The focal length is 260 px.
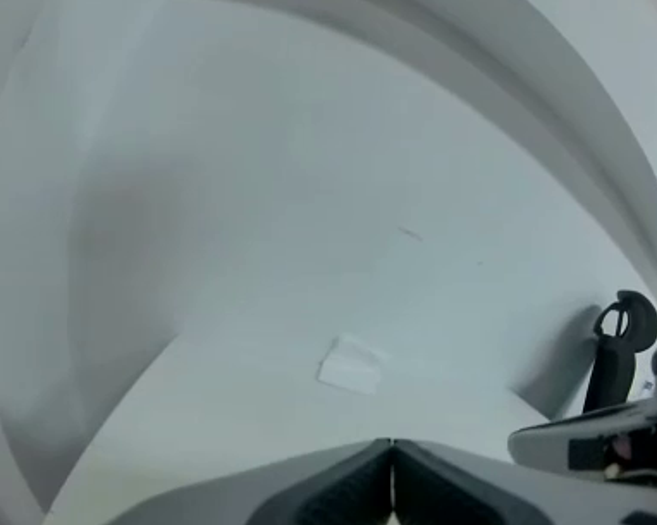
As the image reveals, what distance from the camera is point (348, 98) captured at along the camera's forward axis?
0.411 m

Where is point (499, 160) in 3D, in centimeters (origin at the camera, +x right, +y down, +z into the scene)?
(33.7, -22.8, 45.7)

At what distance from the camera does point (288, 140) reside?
409 millimetres

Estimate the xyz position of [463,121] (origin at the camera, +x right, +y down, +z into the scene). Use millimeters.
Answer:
(241, -284, 438)

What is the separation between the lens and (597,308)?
57.1 centimetres

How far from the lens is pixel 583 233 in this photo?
517 millimetres

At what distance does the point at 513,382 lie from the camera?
542mm

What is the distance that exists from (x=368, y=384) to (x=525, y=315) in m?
0.443

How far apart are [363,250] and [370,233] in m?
0.032

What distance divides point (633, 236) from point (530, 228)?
2.146 feet

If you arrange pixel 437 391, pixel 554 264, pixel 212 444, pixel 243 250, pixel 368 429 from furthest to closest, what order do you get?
pixel 554 264 > pixel 437 391 > pixel 243 250 > pixel 368 429 > pixel 212 444

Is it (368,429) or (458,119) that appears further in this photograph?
(458,119)

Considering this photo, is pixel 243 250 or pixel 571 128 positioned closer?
pixel 243 250

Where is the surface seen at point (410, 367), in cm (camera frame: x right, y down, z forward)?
(16.4, 21.6, 48.5)

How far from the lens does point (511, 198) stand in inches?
18.56

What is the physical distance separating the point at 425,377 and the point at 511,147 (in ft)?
1.782

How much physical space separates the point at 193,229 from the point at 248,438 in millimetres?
309

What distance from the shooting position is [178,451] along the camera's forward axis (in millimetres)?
203

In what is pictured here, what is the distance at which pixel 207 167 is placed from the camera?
399 millimetres

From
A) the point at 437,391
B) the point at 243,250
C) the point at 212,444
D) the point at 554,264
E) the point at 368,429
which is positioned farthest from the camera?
the point at 554,264

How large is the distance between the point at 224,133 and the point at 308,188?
0.156 meters

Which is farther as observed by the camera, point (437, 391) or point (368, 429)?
point (437, 391)

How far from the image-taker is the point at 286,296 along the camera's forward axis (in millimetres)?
437
